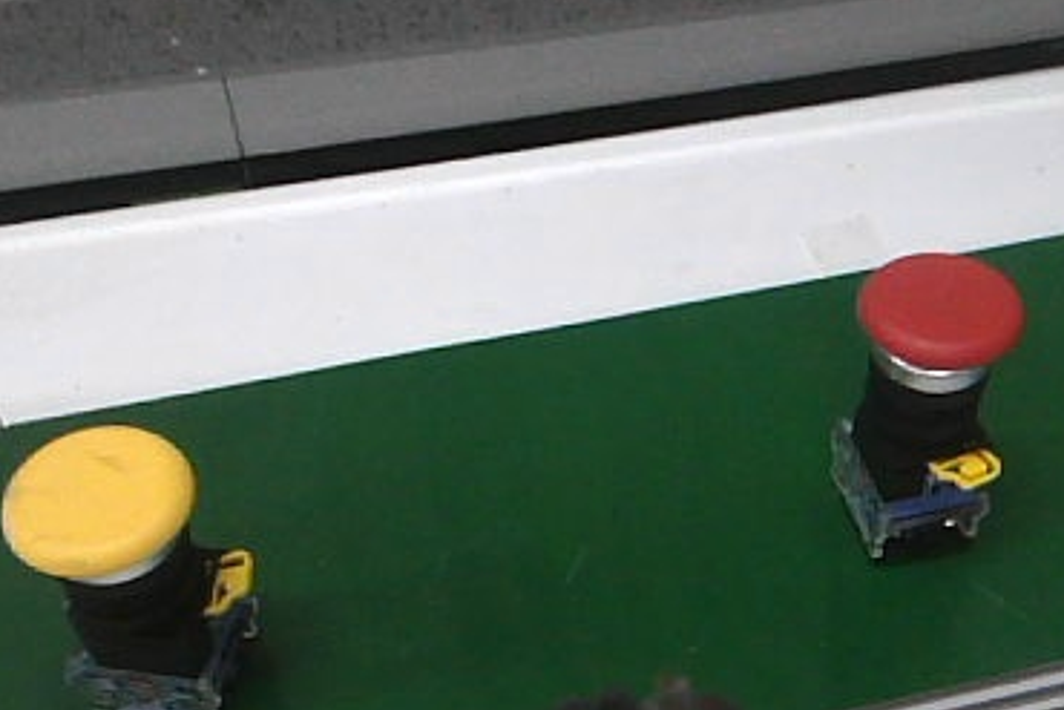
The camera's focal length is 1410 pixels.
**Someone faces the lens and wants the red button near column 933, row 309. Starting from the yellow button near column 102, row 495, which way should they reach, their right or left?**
Left.

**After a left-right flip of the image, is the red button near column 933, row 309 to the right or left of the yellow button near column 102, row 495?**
Left.

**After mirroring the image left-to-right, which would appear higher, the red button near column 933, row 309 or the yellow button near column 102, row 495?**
The red button.

